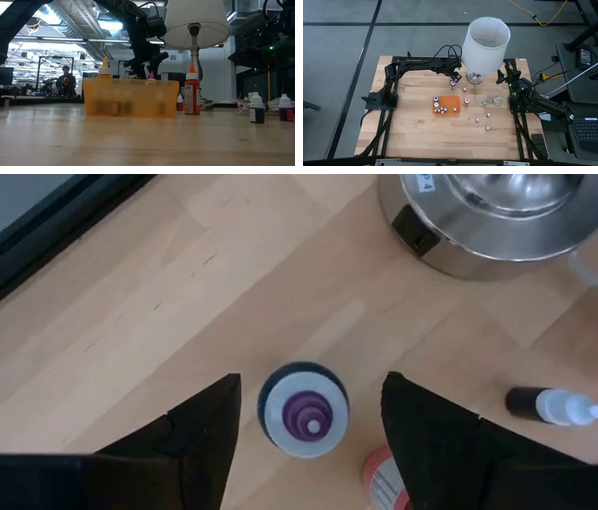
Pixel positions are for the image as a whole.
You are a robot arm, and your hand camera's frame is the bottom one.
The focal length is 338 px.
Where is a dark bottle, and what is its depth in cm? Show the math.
Position in the image: (554, 407)
Endpoints: (552, 423), (556, 388)
Size in pixels = sqrt((556 - 552)**2 + (423 - 388)**2) = 35 px
Actual size ~ 1.8 cm
Depth = focal length * actual size / size in pixels = 338 * 1.8 / 35 = 17.4 cm
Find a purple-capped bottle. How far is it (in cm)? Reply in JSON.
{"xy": [307, 418], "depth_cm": 10.4}
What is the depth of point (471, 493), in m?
0.06
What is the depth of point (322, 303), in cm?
20.7
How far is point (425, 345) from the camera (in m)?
0.20
